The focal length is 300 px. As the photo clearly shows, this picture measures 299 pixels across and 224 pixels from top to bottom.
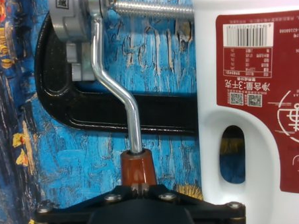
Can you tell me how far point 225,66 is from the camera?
0.216m

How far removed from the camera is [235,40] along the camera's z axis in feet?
0.671

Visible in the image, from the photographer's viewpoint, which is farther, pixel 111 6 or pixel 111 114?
pixel 111 114

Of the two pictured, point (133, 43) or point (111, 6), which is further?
point (133, 43)

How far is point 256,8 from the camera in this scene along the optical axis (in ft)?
0.622

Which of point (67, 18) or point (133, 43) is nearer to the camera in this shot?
point (67, 18)

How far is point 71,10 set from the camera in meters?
0.221

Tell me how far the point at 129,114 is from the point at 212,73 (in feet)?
0.265

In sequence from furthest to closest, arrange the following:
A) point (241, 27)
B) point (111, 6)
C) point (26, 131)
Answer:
point (26, 131) → point (111, 6) → point (241, 27)

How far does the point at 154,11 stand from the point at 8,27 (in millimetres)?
143

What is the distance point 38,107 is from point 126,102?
12.0 cm

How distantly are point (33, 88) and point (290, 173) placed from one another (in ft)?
0.846

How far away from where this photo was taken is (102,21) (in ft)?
0.831

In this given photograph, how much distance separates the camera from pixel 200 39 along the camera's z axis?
0.751 feet

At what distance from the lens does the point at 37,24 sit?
302 millimetres

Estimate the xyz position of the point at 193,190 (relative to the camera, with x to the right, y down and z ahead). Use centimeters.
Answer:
(5.1, 9.1, 34.7)

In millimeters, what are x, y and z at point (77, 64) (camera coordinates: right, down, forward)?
(-68, -45, 279)

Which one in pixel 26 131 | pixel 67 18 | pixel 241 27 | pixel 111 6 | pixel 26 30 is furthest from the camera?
pixel 26 131

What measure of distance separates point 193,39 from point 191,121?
8.7 centimetres

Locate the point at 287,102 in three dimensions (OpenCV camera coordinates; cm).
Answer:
(9.5, -0.6, 20.6)

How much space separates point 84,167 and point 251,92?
20.9 centimetres

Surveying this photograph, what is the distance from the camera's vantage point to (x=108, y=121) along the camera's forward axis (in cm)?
31.7

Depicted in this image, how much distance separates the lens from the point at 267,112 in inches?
8.43
